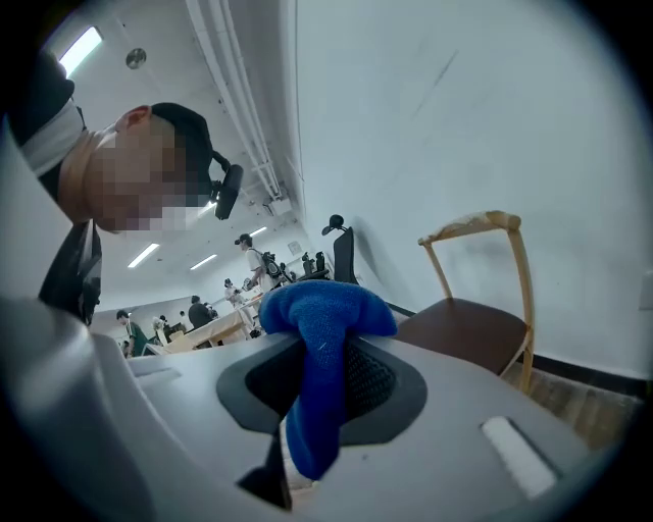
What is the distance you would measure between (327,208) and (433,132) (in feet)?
5.580

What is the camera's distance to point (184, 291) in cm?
479.3

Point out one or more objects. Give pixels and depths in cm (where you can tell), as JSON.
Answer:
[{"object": "cloth", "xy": [321, 306], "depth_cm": 9.9}, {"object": "chair", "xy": [465, 327]}]

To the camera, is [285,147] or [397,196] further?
[285,147]

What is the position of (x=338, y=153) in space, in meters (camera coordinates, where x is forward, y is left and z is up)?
(1.043, -0.085, 0.775)

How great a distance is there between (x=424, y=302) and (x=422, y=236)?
1.664 feet

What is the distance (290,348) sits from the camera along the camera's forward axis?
80 mm

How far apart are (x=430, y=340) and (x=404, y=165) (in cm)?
69.2

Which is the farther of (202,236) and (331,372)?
(202,236)

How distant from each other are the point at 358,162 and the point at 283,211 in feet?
13.790

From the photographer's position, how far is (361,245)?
1.548 meters

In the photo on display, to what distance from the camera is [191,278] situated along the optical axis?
5156mm

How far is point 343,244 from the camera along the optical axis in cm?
147.4

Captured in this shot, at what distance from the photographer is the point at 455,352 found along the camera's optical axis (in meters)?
0.292

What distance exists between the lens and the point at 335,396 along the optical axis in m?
0.084

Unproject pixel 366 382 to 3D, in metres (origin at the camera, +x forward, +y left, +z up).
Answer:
(0.074, -0.023, -0.075)

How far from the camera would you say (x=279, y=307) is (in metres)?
0.102

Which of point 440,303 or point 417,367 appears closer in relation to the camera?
point 417,367
